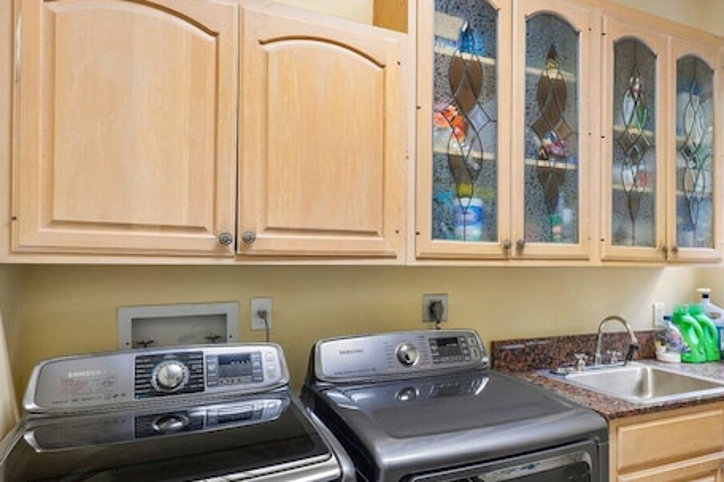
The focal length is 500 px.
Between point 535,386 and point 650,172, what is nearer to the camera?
point 535,386

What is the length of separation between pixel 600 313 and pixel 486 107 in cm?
118

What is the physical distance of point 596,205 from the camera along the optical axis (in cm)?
183

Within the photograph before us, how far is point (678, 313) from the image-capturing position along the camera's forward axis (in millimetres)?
2206

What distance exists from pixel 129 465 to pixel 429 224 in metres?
1.02

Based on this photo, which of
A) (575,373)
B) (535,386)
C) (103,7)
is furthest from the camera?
(575,373)

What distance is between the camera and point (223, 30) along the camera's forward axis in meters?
1.39

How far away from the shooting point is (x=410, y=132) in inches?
62.4

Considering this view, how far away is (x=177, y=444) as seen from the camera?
1.11m

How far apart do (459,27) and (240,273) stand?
3.59 ft

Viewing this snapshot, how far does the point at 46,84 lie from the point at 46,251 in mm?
382

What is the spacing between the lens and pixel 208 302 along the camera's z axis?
1668 millimetres

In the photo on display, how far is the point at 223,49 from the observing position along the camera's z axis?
138 cm

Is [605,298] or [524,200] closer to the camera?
[524,200]

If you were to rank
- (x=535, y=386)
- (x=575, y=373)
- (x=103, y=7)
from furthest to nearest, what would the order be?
(x=575, y=373) > (x=535, y=386) > (x=103, y=7)

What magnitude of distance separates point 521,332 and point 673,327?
2.47 feet

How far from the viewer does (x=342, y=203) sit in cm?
149

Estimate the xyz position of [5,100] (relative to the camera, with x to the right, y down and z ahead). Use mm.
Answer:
(-785, -308, 1216)

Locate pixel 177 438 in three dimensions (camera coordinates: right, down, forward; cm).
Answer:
(-41, 45, 115)

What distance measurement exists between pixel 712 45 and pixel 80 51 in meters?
2.37

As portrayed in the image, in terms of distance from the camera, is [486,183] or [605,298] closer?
[486,183]

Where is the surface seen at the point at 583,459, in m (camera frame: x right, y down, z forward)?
(0.61, 0.60, 1.29)

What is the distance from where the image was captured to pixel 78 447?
1.10m
